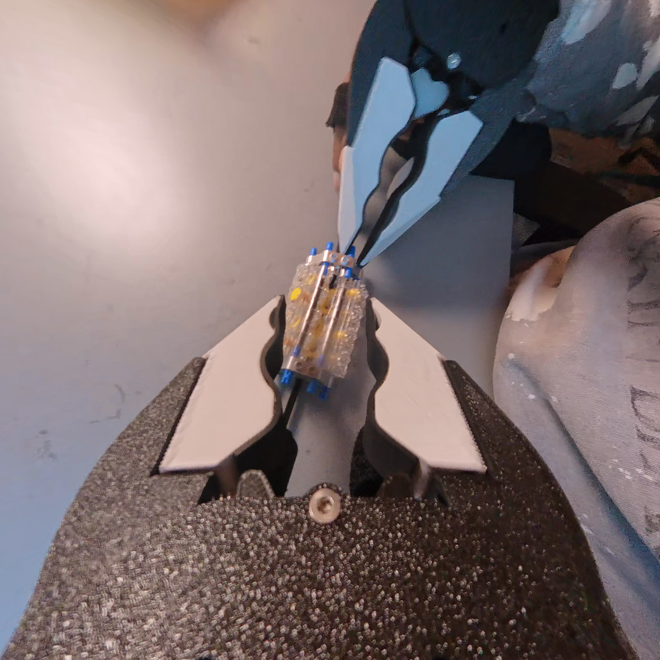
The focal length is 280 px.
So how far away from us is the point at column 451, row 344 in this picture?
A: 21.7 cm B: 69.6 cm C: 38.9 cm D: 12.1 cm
A: 21.7 cm
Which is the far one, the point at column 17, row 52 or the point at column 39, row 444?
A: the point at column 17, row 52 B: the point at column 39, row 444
A: the point at column 17, row 52
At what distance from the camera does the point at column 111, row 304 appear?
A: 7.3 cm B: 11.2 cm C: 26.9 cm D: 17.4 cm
D: 17.4 cm
